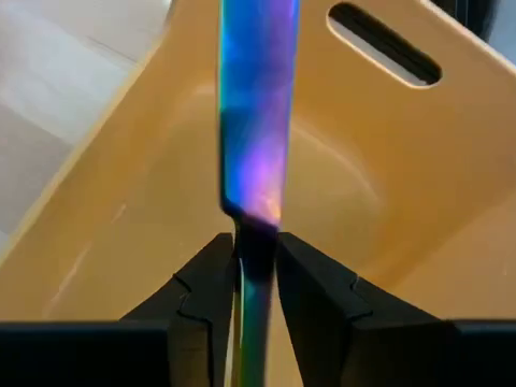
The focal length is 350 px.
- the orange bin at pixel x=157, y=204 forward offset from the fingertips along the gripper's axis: 4.6 centimeters
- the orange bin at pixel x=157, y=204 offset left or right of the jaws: Left by 4.2 centimeters
